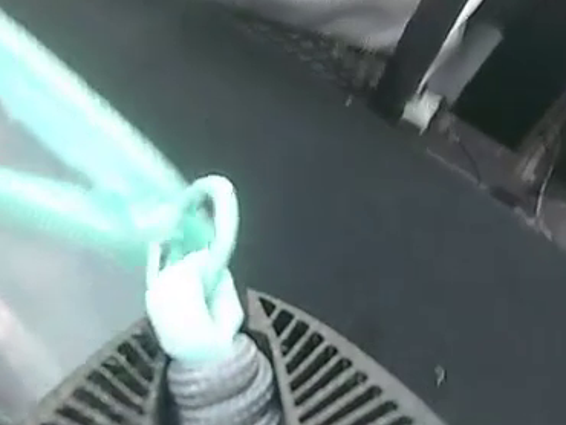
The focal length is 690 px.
| the point at x=280, y=324 vs the point at x=517, y=225 farther | point at x=517, y=225 |
| measured depth of the point at x=256, y=384 (inches) | 4.4 |
| Euclidean the point at x=208, y=392–the point at x=314, y=424 (inches) | 0.8 |
| measured distance the point at x=256, y=384 to the point at x=211, y=343 (inches) | 0.4 |
| camera range to the point at x=208, y=392 (inches) | 4.3 |
| the point at x=242, y=353 observed depth (inches) | 4.4 |
| viewer distance to the point at x=314, y=424 (inches) | 3.8 |
| the point at x=211, y=343 distance from viewpoint (inches) | 4.3 |
